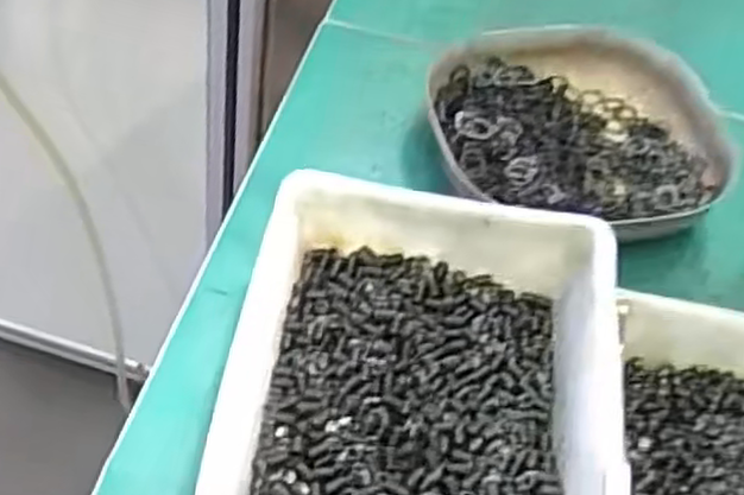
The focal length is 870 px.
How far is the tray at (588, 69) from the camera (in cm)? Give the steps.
Opposite edges: (427, 82), (737, 168)
Real size ≈ 16.9 cm
Apparent size = sqrt((737 - 427)^2 + (168 - 82)^2) = 322 px
Depth = focal length * real size / apparent size = 870 * 16.9 / 322 = 45.7 cm
